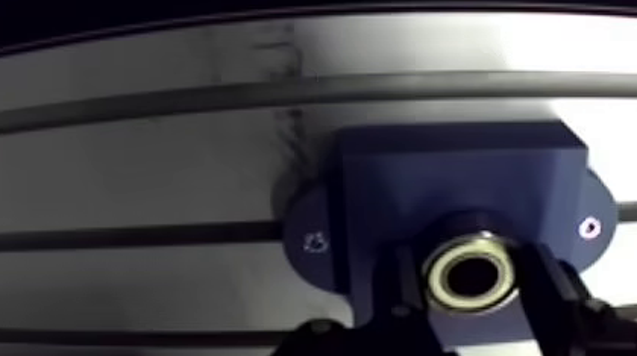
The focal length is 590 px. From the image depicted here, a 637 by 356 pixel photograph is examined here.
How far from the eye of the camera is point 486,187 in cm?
17.2

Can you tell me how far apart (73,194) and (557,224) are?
0.170m

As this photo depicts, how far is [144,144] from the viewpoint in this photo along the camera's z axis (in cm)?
19.4

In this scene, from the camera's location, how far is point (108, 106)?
0.194m

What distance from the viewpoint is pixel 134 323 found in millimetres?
228

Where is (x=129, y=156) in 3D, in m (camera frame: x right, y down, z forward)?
(-0.066, -0.008, 0.196)

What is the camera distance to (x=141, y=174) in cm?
19.8

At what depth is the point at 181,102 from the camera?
0.630 ft

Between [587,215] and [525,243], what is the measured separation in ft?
0.121

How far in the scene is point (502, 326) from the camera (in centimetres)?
18.8

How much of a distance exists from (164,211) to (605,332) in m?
0.151

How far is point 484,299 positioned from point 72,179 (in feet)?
0.492

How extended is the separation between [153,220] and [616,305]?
18.8cm

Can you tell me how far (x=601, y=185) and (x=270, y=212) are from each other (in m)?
0.116

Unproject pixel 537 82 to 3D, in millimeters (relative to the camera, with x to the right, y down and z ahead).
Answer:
(73, -33, 183)

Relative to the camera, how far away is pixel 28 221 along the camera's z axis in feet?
0.684

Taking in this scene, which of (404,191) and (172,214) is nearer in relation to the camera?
(404,191)

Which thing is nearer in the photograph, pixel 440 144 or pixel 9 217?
pixel 440 144

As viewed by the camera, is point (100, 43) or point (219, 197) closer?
point (100, 43)

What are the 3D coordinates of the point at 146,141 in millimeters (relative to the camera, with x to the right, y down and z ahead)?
(-59, -13, 193)

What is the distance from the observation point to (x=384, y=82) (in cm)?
18.6
